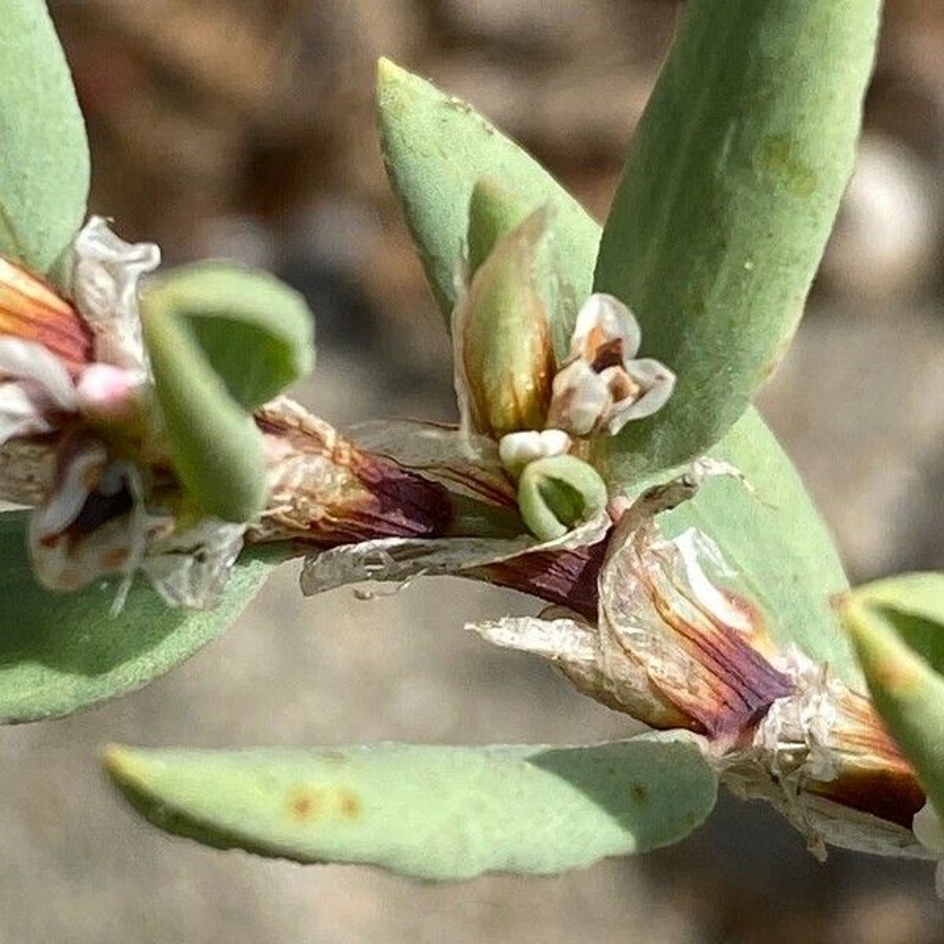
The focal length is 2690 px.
- Along its longest axis, how long is the narrow lance-shaped leaf located at 722,507? Round it.
- My estimate is 1 in.
- Find the depth of the narrow lance-shaped leaf located at 722,507. Round it.
- It's about 3 in away.
